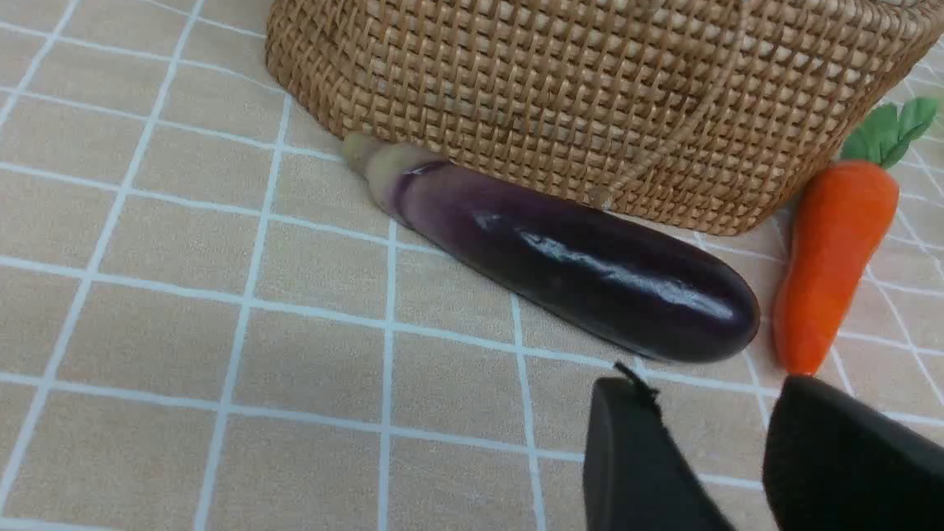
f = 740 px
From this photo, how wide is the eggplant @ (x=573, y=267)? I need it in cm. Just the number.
3.9
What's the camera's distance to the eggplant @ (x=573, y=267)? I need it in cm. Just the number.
25.4
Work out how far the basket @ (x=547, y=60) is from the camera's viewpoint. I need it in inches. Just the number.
10.8
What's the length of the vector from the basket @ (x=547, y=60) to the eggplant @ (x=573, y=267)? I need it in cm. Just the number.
7.8
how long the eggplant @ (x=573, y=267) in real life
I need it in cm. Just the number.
16.0
